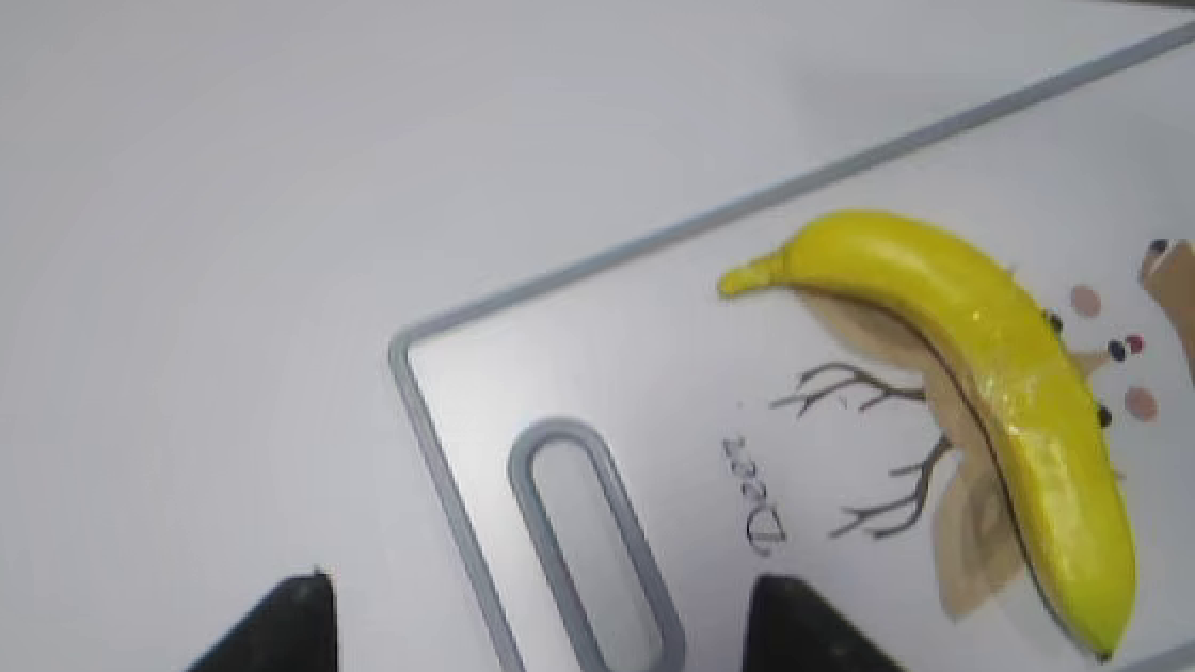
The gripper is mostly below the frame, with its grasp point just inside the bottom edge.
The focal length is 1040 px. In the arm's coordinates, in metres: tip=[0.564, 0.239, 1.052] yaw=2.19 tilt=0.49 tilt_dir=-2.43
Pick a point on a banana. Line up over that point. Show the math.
Banana: at (912, 269)
Spot straight below the gripper: (556, 559)
Error right in the picture ≈ 0.124 m
Error up in the picture ≈ 0.105 m
Picture right, in the arm's axes = (cos(yaw), sin(yaw)) = (cos(2.19), sin(2.19)) = (-0.580, 0.814)
Picture up, in the arm's axes = (-sin(yaw), cos(yaw)) = (-0.814, -0.580)
Move = error right * picture right + error up * picture up = 0.124 * (-0.580, 0.814) + 0.105 * (-0.814, -0.580) = (-0.157, 0.040) m
Goal = tip + move = (0.564, 0.239) + (-0.157, 0.040) = (0.407, 0.279) m
Length of the move = sqrt((-0.157)^2 + 0.040^2) = 0.162 m
Lined up before moving (within 0.02 m)? 0.162 >= 0.02, so no
